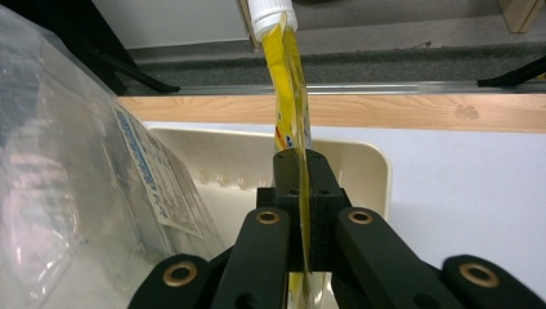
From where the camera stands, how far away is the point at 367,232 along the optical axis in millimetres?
65

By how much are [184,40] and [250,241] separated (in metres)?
1.595

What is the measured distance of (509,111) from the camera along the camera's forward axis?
1.053ft

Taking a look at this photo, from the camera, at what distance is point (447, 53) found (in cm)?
116.4

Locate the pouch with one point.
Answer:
(290,84)

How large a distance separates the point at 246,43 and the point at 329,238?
58.62 inches

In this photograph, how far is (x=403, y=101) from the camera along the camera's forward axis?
14.22 inches

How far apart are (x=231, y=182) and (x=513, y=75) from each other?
1.150 metres

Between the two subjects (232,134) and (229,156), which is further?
(229,156)

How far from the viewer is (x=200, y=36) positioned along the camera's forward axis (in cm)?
143.5

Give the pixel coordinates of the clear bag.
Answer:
[79,180]

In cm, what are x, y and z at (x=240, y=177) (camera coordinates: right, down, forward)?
(-3.5, 2.5, 30.3)

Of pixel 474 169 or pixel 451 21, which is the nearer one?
pixel 474 169

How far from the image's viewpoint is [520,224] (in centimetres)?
23.8

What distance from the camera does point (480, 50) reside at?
1134 millimetres

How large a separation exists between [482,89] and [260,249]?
126.8cm

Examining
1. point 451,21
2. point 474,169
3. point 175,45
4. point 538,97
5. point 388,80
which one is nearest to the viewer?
point 474,169

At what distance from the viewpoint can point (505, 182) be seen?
0.259 metres

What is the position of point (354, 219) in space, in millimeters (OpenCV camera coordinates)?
(21, 17, 71)
